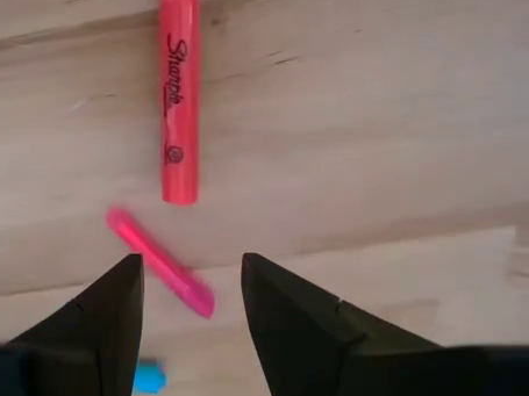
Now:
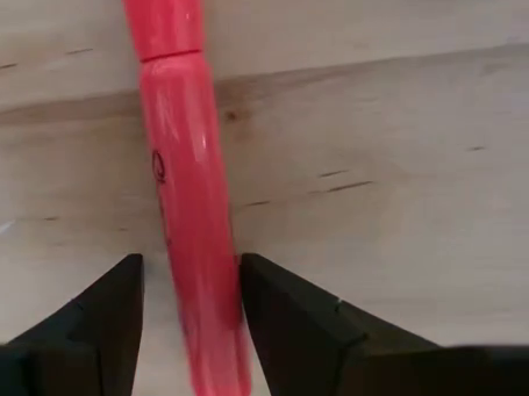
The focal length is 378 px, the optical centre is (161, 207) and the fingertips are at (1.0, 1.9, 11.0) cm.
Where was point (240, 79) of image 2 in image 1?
out of view
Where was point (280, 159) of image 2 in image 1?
[245, 47]
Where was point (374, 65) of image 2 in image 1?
out of view
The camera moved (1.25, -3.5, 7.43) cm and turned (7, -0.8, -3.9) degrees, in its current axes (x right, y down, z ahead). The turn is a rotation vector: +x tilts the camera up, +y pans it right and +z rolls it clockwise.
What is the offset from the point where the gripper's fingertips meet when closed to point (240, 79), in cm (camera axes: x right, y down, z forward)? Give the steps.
Match in image 1: out of view, so can't triangulate
Estimated depth ~ 9.3 cm
Right of the camera = (x - centre x) * depth / focal length = (240 - 161) * 9.3 / 378 = 1.9 cm
Down from the camera = (y - centre y) * depth / focal length = (79 - 207) * 9.3 / 378 = -3.1 cm
Offset = (right, down, depth) - fingertips = (1.9, -3.1, 9.3) - (1.0, 1.9, 11.0) = (0.9, -5.0, -1.7) cm
Would the fingertips close on that exact spot? no
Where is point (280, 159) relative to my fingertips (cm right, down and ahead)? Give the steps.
Match in image 1: (245, 47)
Lens distortion: small
Without the rotation = (245, 47) rotated by (-7, 0.8, 3.9) degrees = (256, 104)
Disparity in y = 104 - 159 = -55 px
Pixels from centre = 104 - 207 = -103 px
Depth = (focal length * move down - pixels from centre * move ahead) / disparity = (378 * (-3.5) - (-103) * 7.43) / (-55) = (-1323 - (-765.29)) / (-55) = -557.71 / (-55) = 10.1 cm
Right of the camera = (x - centre x) * depth / focal length = (280 - 161) * 10.1 / 378 = 3.2 cm
Down from the camera = (y - centre y) * depth / focal length = (159 - 207) * 10.1 / 378 = -1.3 cm
Offset = (right, down, depth) - fingertips = (3.2, -1.3, 10.1) - (1.0, 1.9, 11.0) = (2.2, -3.2, -0.9) cm
Would the fingertips close on that exact spot? no
